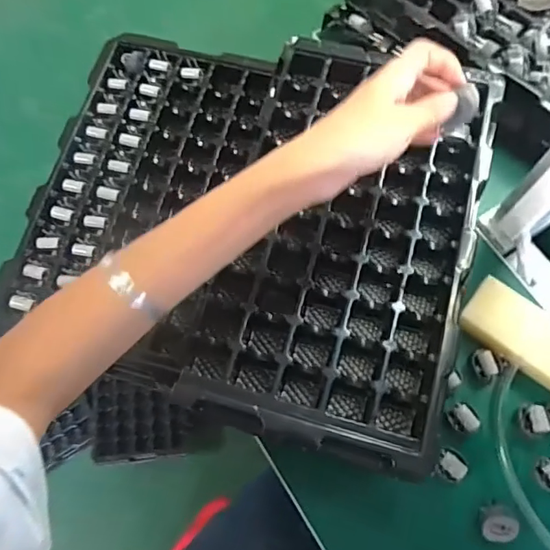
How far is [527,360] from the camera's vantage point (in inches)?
17.54

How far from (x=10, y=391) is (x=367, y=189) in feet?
1.029

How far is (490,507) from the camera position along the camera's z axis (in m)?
0.429

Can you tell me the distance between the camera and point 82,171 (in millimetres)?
528

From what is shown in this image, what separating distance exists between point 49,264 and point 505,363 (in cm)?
44.1

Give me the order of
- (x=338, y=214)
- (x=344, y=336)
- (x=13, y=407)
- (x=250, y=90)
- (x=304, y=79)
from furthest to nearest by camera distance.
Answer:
(x=250, y=90), (x=304, y=79), (x=338, y=214), (x=344, y=336), (x=13, y=407)

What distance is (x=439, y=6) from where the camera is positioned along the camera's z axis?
0.553 m

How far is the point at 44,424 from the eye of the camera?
1.048ft

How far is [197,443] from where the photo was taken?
1.144 m

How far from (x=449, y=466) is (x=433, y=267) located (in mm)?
167

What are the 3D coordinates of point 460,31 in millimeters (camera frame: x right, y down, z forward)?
(190, -250, 531)

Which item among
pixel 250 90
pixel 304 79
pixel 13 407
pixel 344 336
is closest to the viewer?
pixel 13 407

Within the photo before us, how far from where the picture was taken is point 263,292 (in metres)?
0.408

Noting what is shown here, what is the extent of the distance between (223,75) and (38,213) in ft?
0.807

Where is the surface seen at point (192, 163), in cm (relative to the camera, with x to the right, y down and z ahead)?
(-8.5, -11.5, 52.3)

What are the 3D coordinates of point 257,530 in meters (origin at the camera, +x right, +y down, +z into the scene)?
(-0.018, 0.260, 0.503)

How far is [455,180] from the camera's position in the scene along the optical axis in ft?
1.447

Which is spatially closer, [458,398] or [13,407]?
[13,407]

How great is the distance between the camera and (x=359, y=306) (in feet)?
1.314

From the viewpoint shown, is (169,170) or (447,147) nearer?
(447,147)

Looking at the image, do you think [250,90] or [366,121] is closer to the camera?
[366,121]

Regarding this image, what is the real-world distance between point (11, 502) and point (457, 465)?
0.335 m

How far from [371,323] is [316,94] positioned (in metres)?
0.229
